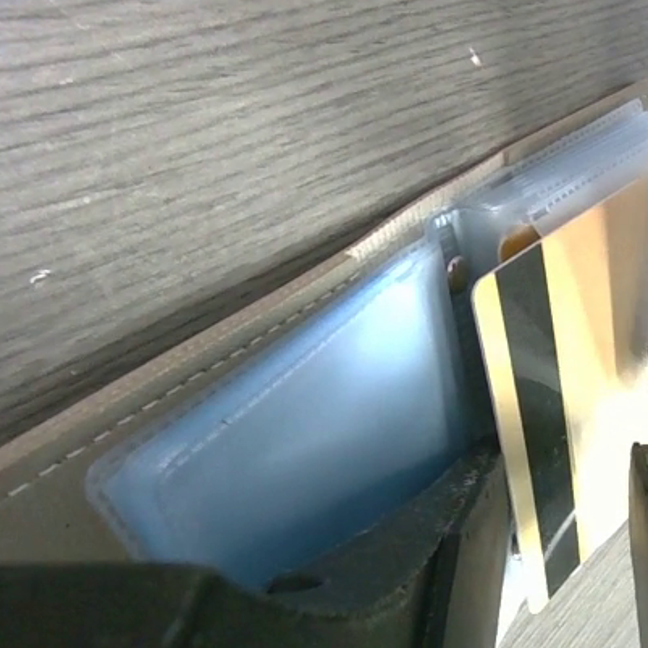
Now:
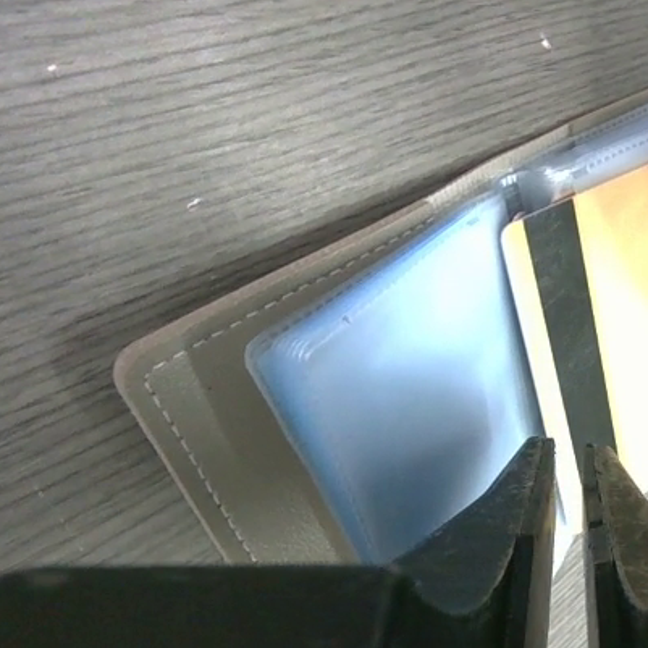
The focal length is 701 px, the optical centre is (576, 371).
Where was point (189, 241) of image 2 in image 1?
[37, 328]
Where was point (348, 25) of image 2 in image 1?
[243, 35]
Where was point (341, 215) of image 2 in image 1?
[245, 276]
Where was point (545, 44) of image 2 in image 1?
[475, 60]
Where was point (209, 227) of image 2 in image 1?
[64, 306]
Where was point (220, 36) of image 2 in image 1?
[67, 48]
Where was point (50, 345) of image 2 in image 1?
out of view
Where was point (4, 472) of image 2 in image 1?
out of view
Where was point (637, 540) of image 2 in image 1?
on the gripper
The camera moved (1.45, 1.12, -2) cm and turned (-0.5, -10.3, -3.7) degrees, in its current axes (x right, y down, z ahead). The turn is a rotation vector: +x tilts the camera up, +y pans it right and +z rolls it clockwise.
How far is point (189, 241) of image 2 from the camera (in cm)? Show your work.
In image 1: (37, 328)
Lens distortion: too large to triangulate
Depth ≈ 10.8 cm
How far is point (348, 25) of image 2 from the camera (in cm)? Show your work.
In image 1: (243, 35)
Lens distortion: small
With the camera's turn undone = (243, 35) rotated by (0.5, 10.3, 3.7) degrees = (406, 33)
Shift in x = 406 − 348 = 58 px
Pixels from centre = 406 − 576 = -170 px
Depth = (focal length × move right − pixels from centre × move ahead) / shift = (701 × 1.45 − (-170) × (-2)) / 58 = (1016.45 − 340) / 58 = 676.45 / 58 = 11.7 cm
